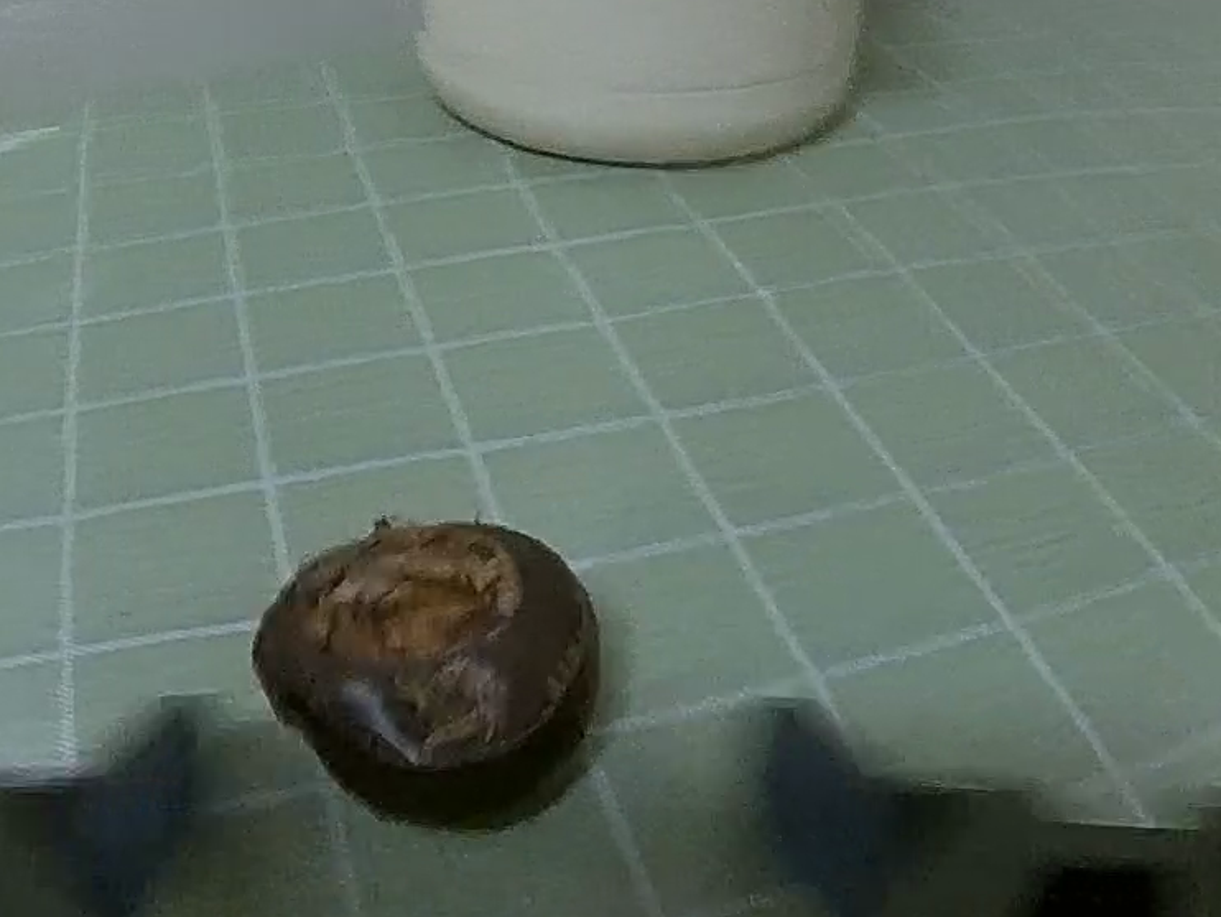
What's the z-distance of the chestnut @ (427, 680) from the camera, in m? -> Close to 0.144 m.
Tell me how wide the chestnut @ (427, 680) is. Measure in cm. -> Somewhere near 4.2 cm.
